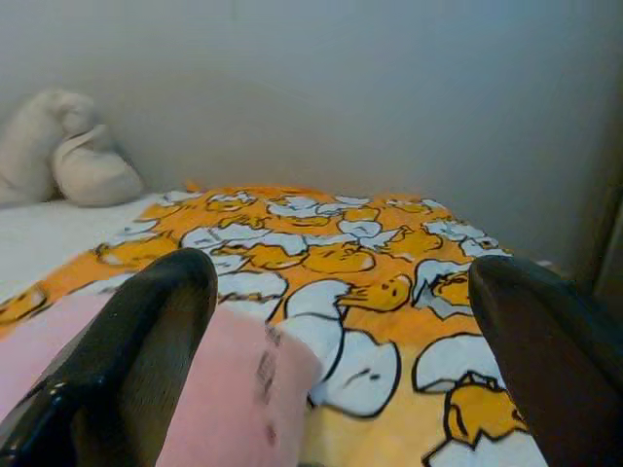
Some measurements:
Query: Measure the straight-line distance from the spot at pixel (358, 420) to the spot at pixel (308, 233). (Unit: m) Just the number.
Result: 0.522
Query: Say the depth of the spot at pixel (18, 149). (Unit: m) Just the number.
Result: 1.004
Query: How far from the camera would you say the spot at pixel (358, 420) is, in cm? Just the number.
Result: 35.1
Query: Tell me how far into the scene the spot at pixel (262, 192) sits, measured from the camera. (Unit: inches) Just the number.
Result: 45.2
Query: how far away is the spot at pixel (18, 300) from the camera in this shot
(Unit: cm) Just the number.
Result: 55.5
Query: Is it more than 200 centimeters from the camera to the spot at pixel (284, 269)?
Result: no
